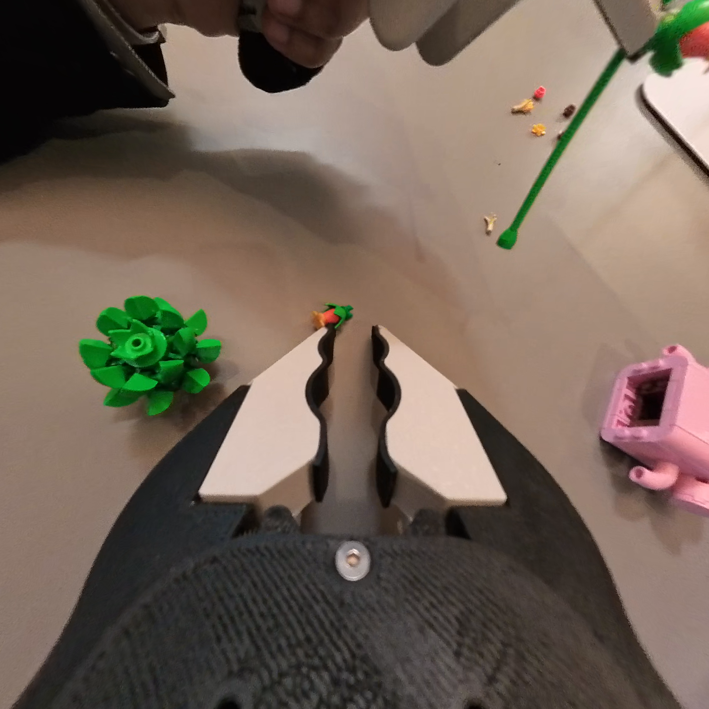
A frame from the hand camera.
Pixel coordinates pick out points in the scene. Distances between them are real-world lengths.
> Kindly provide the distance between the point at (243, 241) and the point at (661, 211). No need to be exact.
11 inches.
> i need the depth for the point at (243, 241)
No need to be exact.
7 inches.
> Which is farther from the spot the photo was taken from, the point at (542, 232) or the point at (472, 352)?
The point at (542, 232).
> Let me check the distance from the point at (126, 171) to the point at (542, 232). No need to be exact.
10 inches.
